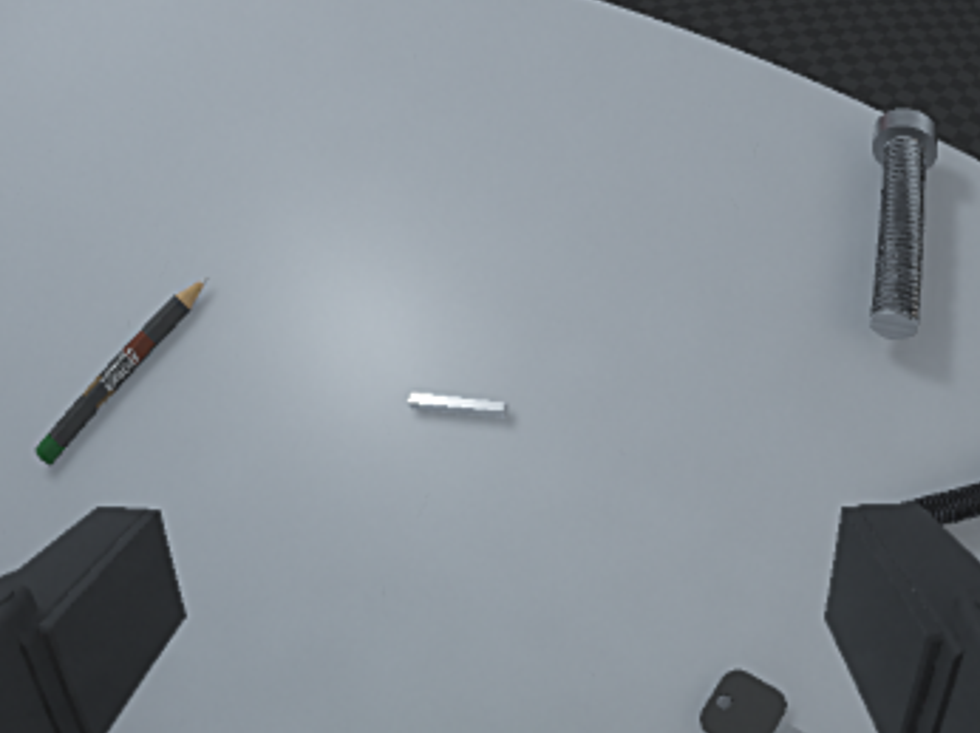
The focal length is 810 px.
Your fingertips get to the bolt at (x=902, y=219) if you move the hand 12.0 centimeters to the right, 3.1 centimeters up and 16.6 centimeters forward.
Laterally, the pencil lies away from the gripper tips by 17.2 centimeters to the left.
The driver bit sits 25.8 centimeters from the camera.
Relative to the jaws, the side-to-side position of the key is 6.3 centimeters to the right.
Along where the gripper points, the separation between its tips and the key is 7.3 centimeters.
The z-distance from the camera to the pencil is 29.3 centimeters.
